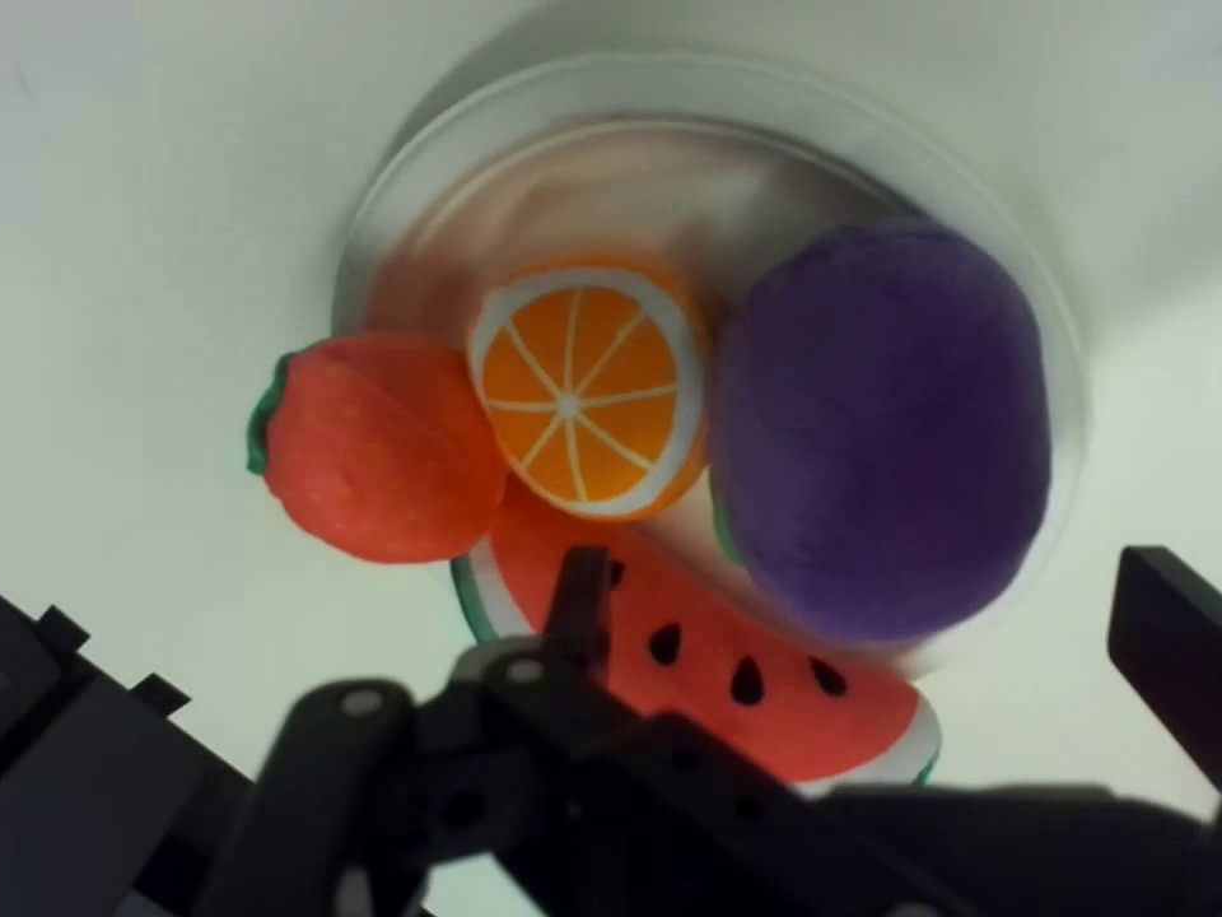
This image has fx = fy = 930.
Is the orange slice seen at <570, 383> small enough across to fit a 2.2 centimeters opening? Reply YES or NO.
NO
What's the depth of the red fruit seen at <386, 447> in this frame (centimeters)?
~18.8 centimeters
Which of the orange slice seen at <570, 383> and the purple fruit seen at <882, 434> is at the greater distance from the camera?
the orange slice
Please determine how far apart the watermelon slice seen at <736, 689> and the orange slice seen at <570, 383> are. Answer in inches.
~3.4 inches
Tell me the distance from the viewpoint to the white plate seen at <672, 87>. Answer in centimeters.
~18.6 centimeters
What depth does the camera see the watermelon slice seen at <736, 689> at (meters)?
~0.224 meters
